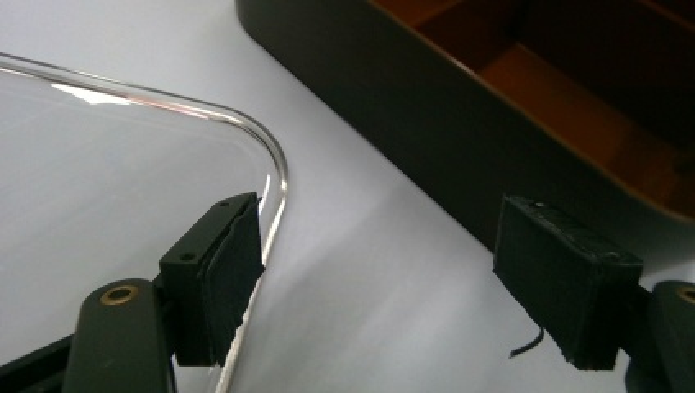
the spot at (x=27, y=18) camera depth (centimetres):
18
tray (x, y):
(x=394, y=105)
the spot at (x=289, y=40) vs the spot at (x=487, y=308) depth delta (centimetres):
3
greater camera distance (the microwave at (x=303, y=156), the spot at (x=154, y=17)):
not in view
